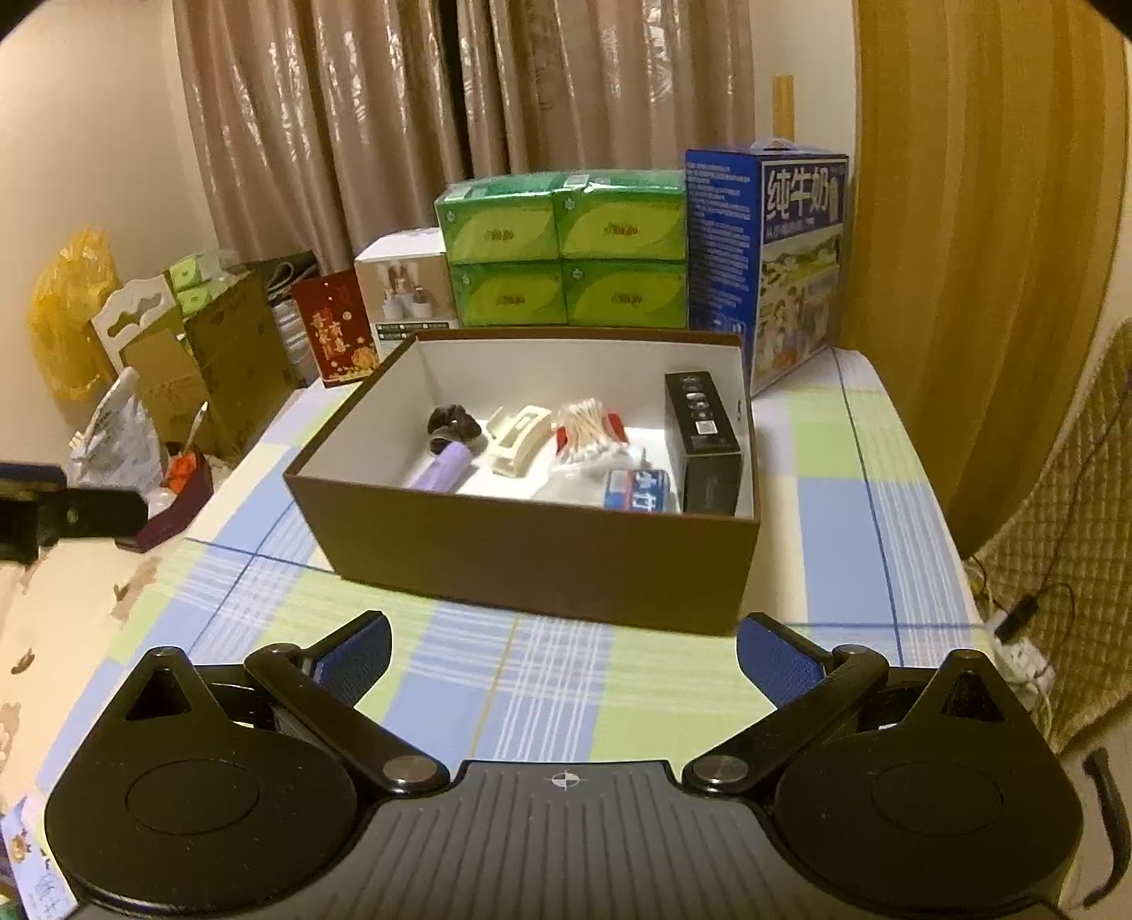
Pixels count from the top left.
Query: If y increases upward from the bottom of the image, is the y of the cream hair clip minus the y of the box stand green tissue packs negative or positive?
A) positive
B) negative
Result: B
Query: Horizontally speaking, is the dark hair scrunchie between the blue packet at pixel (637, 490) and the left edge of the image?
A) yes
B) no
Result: A
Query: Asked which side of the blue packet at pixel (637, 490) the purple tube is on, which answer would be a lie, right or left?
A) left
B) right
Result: B
